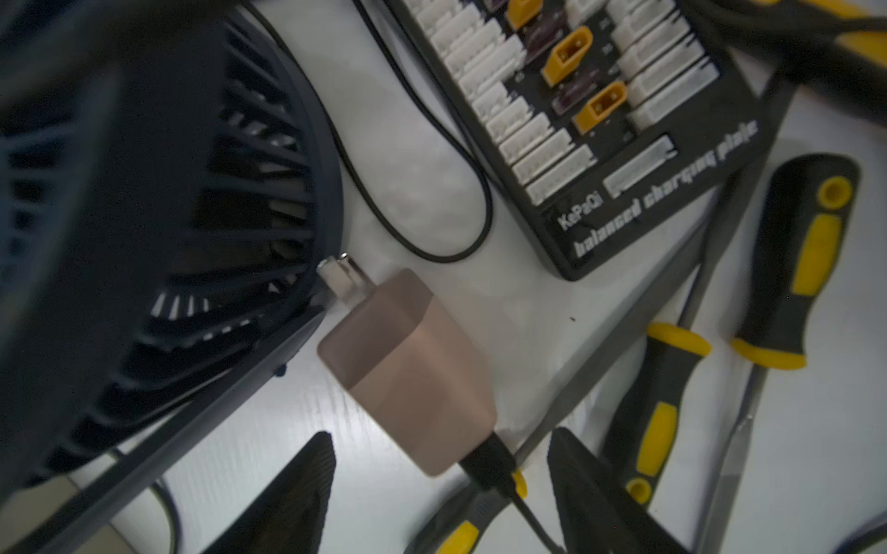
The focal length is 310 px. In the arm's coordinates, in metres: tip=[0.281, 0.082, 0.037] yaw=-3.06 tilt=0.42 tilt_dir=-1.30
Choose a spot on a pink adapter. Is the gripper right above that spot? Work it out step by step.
Pink adapter: pixel (413, 370)
Where the gripper would land: (441, 449)
Gap right in the image ~ -0.006 m
Gap up in the image ~ 0.028 m
Image right, in the arm's axes = (cos(yaw), sin(yaw)) = (cos(-3.06), sin(-3.06)) = (-0.997, -0.082)
Image up, in the arm's axes = (-sin(yaw), cos(yaw)) = (0.082, -0.997)
Move = gap right * image right + gap up * image up = -0.006 * (-0.997, -0.082) + 0.028 * (0.082, -0.997) = (0.008, -0.027) m
Target = tip + move = (0.281, 0.082) + (0.008, -0.027) = (0.289, 0.055) m
Length of the move = sqrt(0.008**2 + (-0.027)**2) = 0.028 m
Lined up (within 0.02 m)? 0.028 >= 0.02, so no
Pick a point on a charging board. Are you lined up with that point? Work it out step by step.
Charging board: pixel (600, 119)
Where the gripper would land: (441, 449)
Gap right in the image ~ 0.047 m
Gap up in the image ~ 0.093 m
Image right, in the arm's axes = (cos(yaw), sin(yaw)) = (cos(-3.06), sin(-3.06)) = (-0.997, -0.082)
Image up, in the arm's axes = (-sin(yaw), cos(yaw)) = (0.082, -0.997)
Move = gap right * image right + gap up * image up = 0.047 * (-0.997, -0.082) + 0.093 * (0.082, -0.997) = (-0.039, -0.097) m
Target = tip + move = (0.281, 0.082) + (-0.039, -0.097) = (0.242, -0.015) m
Length of the move = sqrt((-0.039)**2 + (-0.097)**2) = 0.105 m
Lined up (within 0.02 m)? 0.105 >= 0.02, so no
